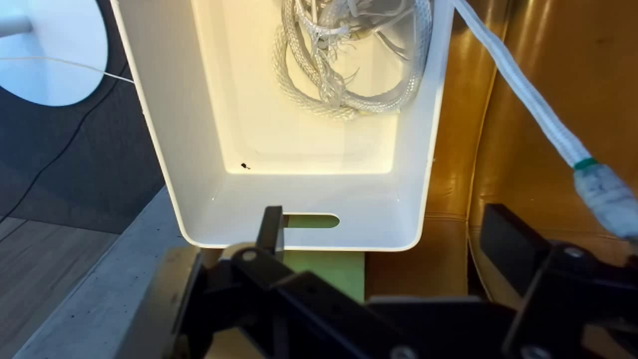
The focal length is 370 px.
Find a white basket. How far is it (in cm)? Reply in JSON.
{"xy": [346, 170], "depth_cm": 55.3}
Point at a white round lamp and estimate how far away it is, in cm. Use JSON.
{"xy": [50, 28], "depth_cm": 120.2}
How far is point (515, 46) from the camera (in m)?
0.44
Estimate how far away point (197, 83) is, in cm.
46.9
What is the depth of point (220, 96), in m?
0.51
